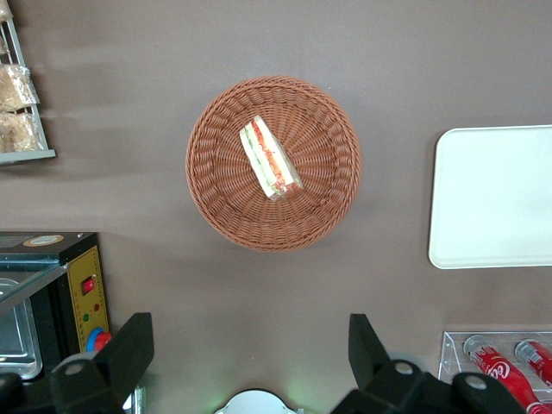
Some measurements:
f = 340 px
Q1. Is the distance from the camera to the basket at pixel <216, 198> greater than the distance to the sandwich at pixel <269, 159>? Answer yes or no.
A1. Yes

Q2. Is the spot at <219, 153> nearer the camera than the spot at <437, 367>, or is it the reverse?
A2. spot at <219, 153>

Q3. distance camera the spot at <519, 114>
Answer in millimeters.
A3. 585

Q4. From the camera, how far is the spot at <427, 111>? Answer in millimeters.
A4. 587

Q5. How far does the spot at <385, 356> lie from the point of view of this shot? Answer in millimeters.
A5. 115

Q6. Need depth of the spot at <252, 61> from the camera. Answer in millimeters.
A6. 572

